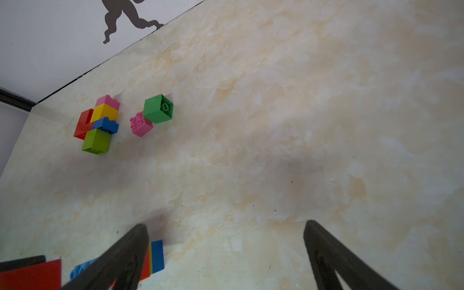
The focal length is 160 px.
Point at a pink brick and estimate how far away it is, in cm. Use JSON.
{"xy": [141, 124], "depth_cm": 29.6}
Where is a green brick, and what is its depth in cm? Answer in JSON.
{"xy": [158, 108], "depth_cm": 27.4}
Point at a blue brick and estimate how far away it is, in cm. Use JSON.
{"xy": [108, 126], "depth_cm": 33.7}
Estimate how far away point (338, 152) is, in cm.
17.6
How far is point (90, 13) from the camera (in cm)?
43.0
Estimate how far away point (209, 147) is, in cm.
24.5
